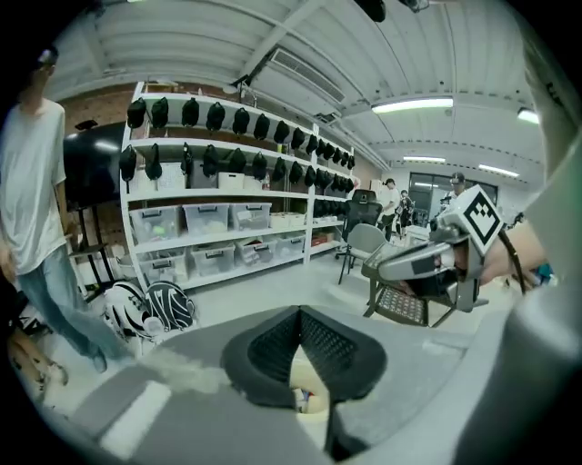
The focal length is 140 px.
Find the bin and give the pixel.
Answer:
(305,388)

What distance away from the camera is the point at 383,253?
88.0 centimetres

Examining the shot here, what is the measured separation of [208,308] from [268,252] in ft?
2.854

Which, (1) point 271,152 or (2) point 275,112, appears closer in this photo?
(1) point 271,152

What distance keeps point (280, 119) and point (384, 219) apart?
2.763m

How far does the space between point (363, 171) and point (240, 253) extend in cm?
410.5

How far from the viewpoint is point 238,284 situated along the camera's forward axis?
1.490 metres

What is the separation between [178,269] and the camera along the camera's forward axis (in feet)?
3.434

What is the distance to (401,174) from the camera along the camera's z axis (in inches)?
159.05

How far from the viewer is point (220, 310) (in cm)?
109.3

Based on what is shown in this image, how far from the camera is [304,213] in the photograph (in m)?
2.052

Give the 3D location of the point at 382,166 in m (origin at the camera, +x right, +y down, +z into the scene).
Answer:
(3.041, -2.446, 4.009)

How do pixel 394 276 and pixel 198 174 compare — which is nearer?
pixel 394 276

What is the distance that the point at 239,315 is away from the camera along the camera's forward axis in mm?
1074

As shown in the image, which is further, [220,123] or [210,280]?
[210,280]

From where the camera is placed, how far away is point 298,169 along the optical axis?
4.916 ft

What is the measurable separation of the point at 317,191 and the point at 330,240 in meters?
1.036

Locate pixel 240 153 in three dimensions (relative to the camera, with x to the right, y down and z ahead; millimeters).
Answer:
(-498, -758, 1095)
